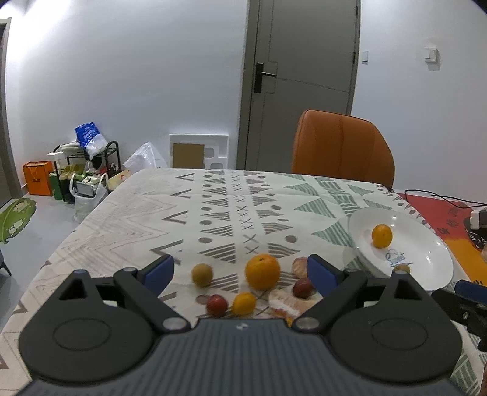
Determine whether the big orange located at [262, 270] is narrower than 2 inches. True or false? true
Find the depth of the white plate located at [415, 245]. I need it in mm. About 314 millimetres from the camera.
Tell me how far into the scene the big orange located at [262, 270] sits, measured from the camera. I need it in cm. Its depth is about 24.3 centimetres.
